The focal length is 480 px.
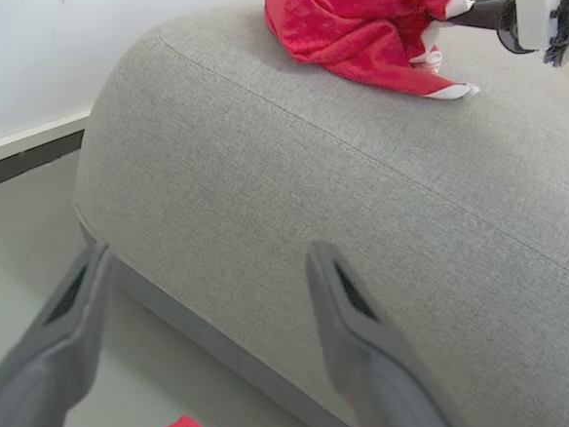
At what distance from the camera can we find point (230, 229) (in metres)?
0.414

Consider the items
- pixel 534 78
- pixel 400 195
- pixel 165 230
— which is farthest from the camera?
pixel 534 78

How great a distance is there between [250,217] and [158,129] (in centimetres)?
11.5

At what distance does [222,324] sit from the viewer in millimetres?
463

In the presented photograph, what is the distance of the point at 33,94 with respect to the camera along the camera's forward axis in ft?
2.025

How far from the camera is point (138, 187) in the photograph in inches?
17.21

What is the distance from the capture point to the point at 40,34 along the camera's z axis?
576 mm

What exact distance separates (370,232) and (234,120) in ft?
0.466

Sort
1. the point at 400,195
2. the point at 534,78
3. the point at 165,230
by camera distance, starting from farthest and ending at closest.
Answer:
the point at 534,78 → the point at 165,230 → the point at 400,195

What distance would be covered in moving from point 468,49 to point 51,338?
1.952ft

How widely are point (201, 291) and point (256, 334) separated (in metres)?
0.067

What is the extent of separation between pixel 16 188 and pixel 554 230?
0.655 m

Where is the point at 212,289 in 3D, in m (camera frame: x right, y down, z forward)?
(-0.068, 0.072, 0.447)

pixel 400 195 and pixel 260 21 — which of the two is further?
pixel 260 21

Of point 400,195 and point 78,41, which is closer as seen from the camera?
point 400,195

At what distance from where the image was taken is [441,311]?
0.381 m

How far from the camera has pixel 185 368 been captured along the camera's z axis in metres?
0.547

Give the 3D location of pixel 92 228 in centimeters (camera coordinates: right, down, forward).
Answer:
(-20.7, 1.6, 48.6)

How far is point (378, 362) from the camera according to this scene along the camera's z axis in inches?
3.06

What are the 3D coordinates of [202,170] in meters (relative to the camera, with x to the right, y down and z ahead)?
(-0.071, -0.038, 0.406)

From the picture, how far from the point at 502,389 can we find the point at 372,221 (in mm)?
158

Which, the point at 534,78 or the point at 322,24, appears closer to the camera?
the point at 322,24

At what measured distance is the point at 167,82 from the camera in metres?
0.408
